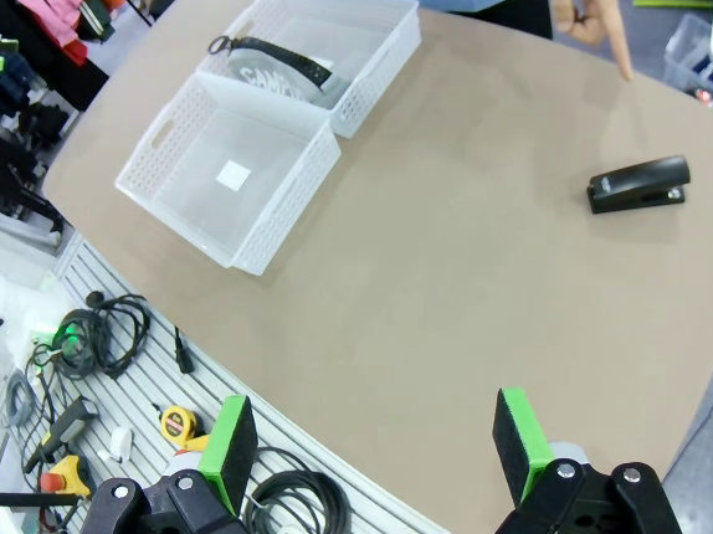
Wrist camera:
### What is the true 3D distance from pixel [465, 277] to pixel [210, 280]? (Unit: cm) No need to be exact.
33

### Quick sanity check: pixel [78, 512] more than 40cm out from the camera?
yes

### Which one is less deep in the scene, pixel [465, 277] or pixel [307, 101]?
pixel [465, 277]

